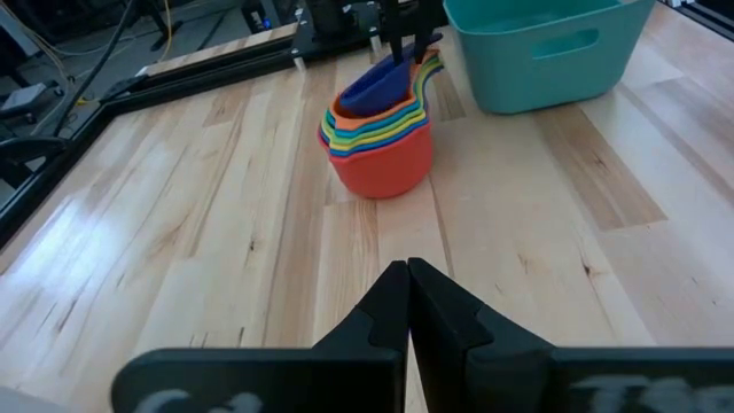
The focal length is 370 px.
Where, left or right, would the teal basket seen at (539, 46) be in a left-right mirrored copy of the picture?
left

Would lifting the teal basket seen at (539, 46) straight up in the picture leave it on the left side of the image?
no

